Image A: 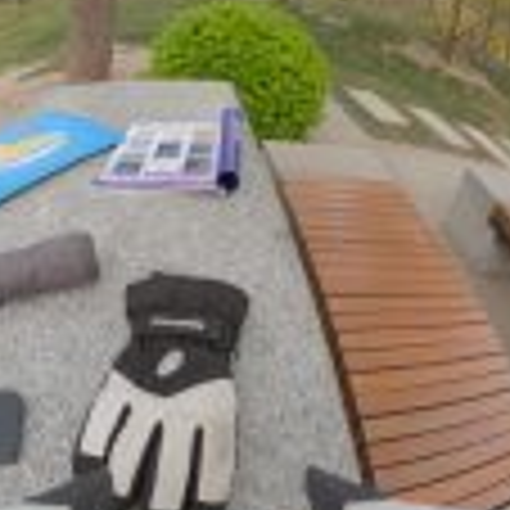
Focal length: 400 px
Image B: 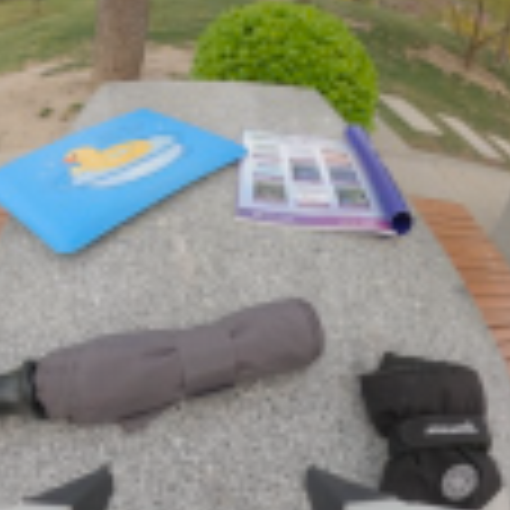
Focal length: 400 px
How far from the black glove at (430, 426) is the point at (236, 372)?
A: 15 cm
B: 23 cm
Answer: A
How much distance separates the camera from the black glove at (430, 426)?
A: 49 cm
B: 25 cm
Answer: B
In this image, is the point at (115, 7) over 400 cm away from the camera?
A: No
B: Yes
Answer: A
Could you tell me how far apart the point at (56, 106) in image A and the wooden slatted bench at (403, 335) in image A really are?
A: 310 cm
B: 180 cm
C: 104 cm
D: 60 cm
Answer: C
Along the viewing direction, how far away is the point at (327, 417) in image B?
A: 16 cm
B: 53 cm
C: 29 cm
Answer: C
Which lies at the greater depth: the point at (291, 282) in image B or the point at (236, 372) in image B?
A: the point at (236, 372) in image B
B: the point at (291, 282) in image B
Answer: B
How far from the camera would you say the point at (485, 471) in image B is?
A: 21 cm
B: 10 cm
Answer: A
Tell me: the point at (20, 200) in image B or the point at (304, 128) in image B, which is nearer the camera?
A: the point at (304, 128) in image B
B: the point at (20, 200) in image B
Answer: B
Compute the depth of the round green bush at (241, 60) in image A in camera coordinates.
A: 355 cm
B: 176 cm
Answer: B
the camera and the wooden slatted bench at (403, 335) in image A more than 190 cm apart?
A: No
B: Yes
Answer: A
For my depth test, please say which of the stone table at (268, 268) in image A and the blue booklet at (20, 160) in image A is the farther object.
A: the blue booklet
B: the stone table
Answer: A
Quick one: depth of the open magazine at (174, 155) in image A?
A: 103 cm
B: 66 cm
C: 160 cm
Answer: B
